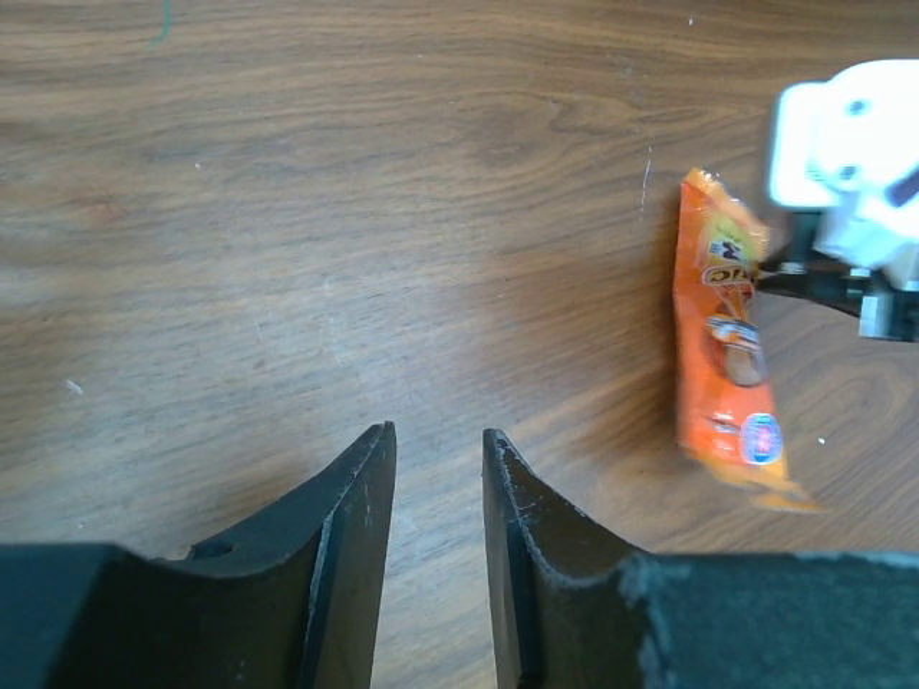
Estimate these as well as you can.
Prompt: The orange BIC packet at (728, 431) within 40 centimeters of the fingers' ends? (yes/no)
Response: yes

